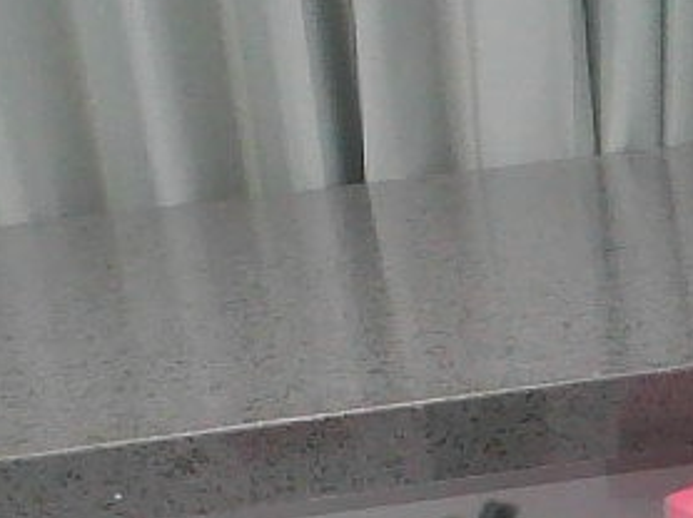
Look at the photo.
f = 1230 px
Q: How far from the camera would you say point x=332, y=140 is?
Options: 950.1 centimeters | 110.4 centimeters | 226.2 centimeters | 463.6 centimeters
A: 110.4 centimeters
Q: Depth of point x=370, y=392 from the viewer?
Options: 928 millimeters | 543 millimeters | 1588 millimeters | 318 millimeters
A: 543 millimeters
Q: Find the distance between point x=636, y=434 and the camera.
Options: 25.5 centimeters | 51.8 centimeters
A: 51.8 centimeters
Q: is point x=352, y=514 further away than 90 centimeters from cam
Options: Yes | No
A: No
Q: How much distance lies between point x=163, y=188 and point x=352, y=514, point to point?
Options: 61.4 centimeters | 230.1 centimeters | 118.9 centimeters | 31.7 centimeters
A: 61.4 centimeters
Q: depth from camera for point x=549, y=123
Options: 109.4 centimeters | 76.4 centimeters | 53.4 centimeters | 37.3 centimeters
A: 109.4 centimeters
